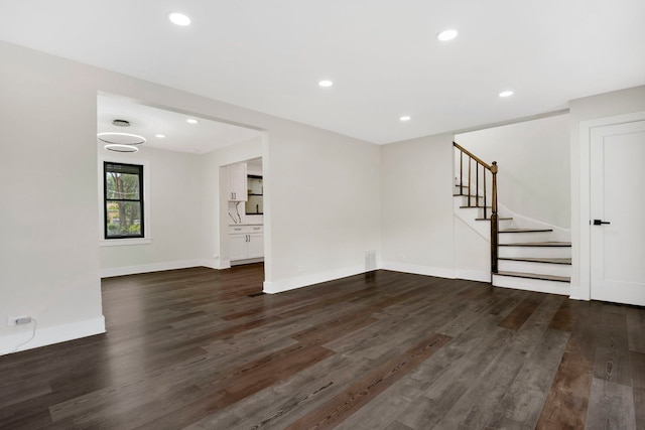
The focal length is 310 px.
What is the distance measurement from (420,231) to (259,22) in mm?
4553

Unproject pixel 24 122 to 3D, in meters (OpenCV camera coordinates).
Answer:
(-2.55, -0.79, 2.66)

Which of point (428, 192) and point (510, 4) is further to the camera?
point (428, 192)

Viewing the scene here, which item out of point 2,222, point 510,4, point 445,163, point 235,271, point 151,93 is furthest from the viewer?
point 235,271

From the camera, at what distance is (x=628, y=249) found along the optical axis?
3674mm

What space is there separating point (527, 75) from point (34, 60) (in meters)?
4.67

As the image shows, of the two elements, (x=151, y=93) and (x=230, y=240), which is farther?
(x=230, y=240)

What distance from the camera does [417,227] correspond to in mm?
5871

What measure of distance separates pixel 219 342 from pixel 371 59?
115 inches

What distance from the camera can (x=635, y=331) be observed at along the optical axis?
288cm

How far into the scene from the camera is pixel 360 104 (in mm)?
4062

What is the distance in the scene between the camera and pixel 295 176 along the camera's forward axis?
4852 millimetres

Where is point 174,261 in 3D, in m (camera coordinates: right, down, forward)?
(-3.28, 1.03, 6.89)

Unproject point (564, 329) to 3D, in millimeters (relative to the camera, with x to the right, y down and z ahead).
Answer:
(2319, 1099, 2969)

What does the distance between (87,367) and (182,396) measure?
38.9 inches

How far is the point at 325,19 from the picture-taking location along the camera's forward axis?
7.54 feet

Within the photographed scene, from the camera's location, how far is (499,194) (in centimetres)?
630

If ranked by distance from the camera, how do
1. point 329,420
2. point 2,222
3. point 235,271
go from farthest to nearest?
point 235,271 > point 2,222 > point 329,420

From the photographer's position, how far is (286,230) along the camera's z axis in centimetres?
471

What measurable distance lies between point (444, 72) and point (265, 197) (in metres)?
2.77

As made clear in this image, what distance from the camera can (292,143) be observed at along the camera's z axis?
15.8 feet

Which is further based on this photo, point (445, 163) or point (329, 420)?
point (445, 163)

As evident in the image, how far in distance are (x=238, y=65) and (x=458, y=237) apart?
437 cm
